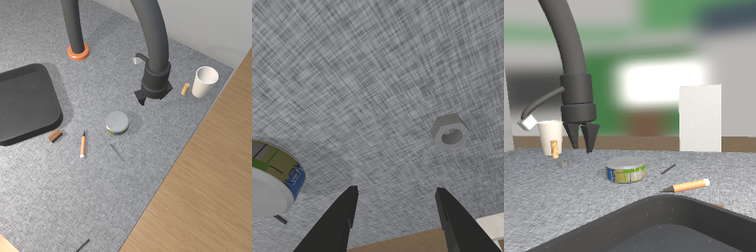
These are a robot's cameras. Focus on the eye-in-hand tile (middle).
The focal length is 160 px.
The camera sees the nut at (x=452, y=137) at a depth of 5 in.
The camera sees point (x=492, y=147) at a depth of 6 in.
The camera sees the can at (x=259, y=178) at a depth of 6 in.
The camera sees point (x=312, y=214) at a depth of 10 in.
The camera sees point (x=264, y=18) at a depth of 4 in.
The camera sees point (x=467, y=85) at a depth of 4 in.
